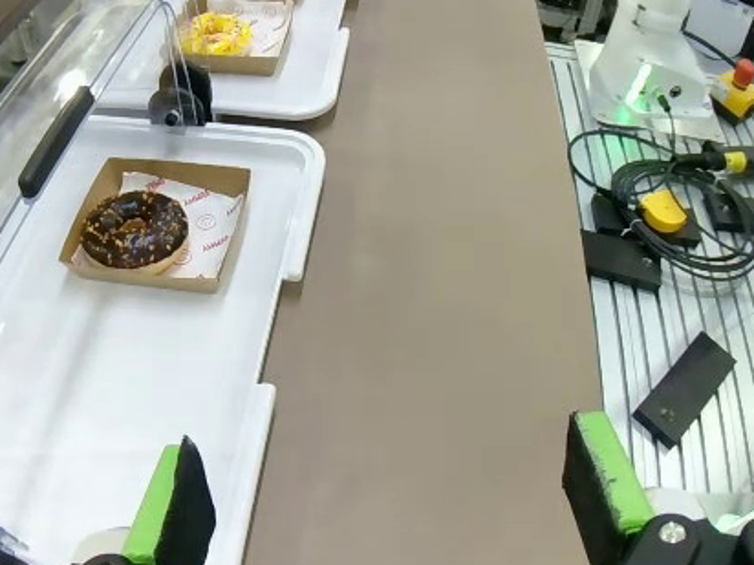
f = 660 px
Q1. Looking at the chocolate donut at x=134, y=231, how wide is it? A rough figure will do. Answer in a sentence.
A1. To grasp the chocolate donut at x=134, y=231, the gripper must open about 9 cm.

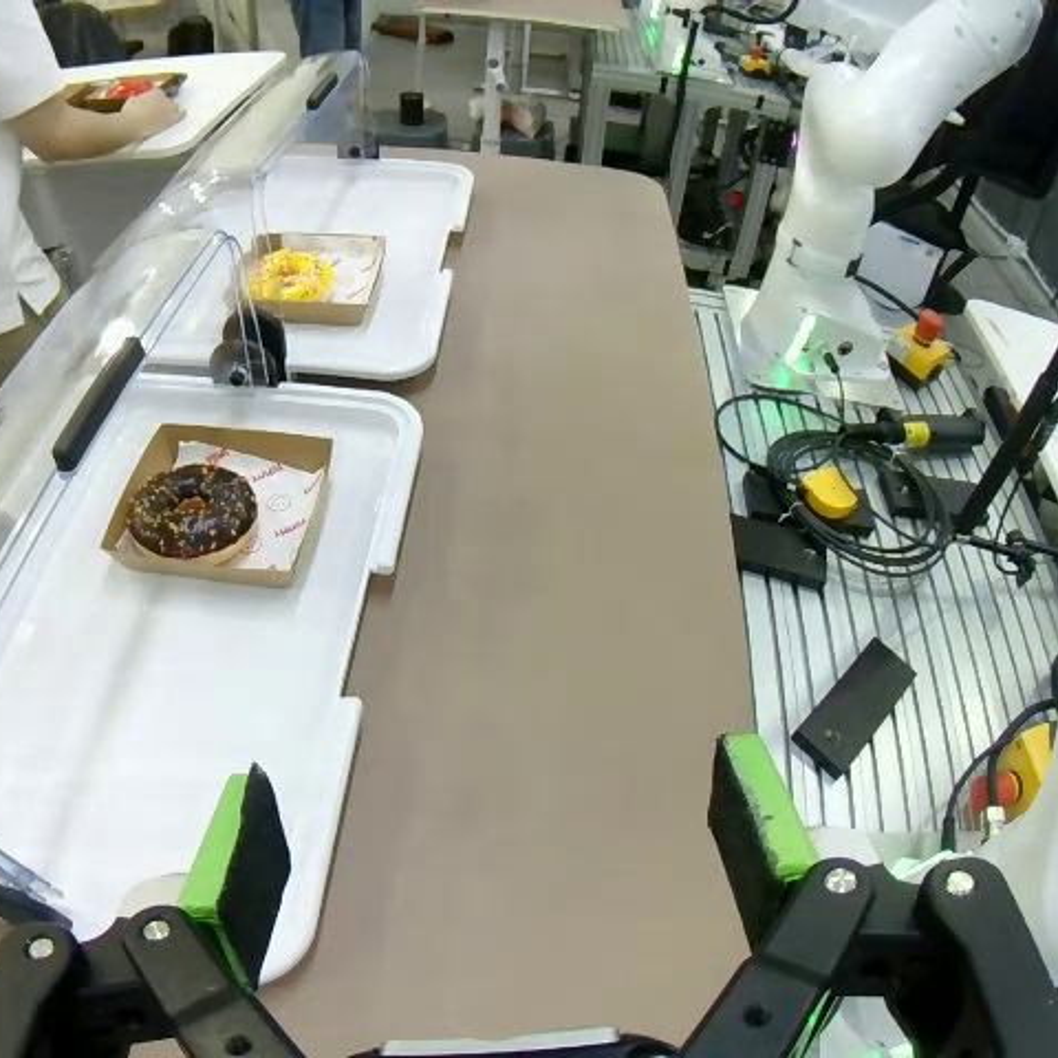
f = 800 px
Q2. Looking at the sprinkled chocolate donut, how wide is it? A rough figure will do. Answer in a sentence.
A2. To grasp the sprinkled chocolate donut, the gripper must open about 9 cm.

